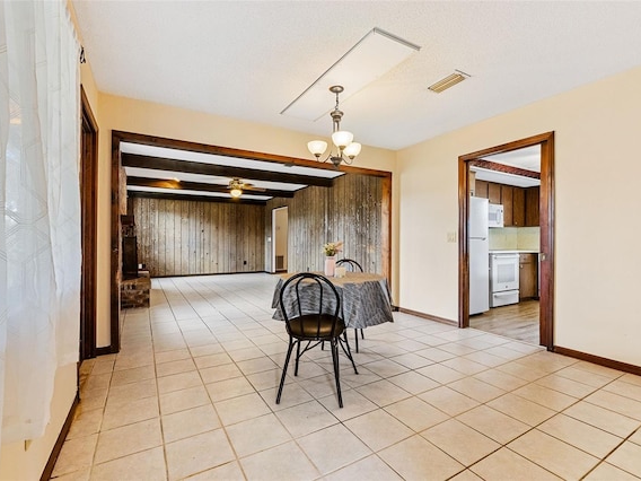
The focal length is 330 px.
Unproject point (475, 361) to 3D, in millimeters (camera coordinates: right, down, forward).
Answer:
(1392, 1086, 2907)

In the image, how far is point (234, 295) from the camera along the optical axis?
6450 mm

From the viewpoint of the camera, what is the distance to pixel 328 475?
4.97 ft

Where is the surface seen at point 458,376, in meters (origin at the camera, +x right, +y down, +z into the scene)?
(1.10, 1.08, 2.59)

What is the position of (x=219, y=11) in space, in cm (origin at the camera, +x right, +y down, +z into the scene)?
(-63, -142, 204)

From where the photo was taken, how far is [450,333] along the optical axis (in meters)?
3.79

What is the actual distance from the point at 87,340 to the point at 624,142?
4959 millimetres

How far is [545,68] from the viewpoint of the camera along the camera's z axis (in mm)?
2626

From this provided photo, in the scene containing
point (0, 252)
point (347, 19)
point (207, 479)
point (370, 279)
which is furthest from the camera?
point (370, 279)

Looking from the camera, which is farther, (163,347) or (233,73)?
(163,347)

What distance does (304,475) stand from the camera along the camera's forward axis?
1520 millimetres

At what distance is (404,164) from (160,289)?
5.75 metres

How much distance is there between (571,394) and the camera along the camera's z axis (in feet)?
7.47

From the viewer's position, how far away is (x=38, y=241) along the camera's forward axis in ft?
3.29

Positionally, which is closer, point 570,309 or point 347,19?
point 347,19

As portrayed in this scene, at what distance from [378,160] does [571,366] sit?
335cm

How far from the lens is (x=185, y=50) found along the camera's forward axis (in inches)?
97.0

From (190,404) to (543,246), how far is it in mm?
3427

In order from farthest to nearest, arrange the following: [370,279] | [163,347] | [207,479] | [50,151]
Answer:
[163,347] > [370,279] > [207,479] > [50,151]

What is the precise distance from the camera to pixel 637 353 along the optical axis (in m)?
2.60

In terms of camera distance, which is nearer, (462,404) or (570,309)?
(462,404)

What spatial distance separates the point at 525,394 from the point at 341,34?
2.80 meters

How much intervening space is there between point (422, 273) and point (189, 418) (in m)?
3.47
